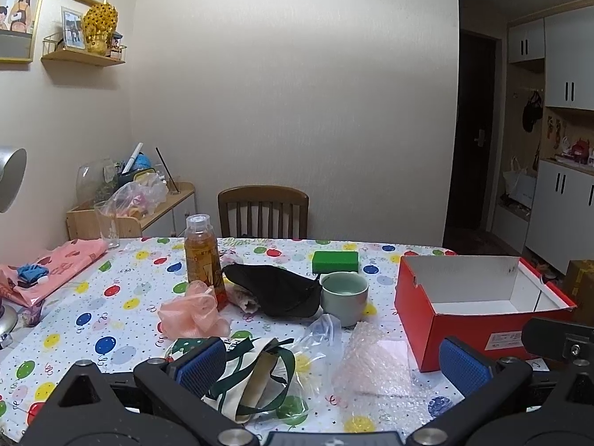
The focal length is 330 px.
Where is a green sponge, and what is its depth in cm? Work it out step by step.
Pixel: (325, 262)
Opposite edges: (312, 262), (358, 262)
Size in pixels = 358 - 312 = 46 px
Real size ≈ 10.2 cm
Distance = focal length × real size / size in pixels = 330 × 10.2 / 46 = 73.2 cm
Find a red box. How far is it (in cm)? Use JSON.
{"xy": [480, 300], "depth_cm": 64.0}
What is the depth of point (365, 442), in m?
0.056
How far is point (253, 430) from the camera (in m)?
0.356
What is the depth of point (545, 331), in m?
0.130
